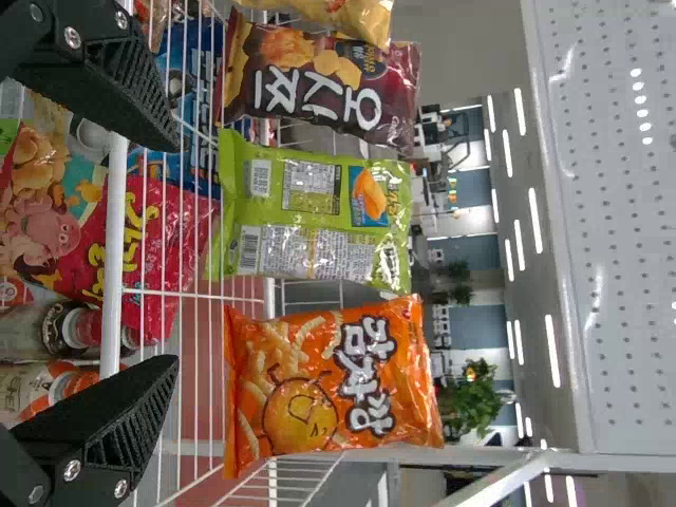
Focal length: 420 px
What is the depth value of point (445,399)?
671.3 cm
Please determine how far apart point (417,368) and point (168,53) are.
49.0 cm
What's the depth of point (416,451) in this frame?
44.1 cm
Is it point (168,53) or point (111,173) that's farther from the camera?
point (168,53)
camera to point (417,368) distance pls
44.6 cm
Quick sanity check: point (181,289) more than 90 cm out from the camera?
no
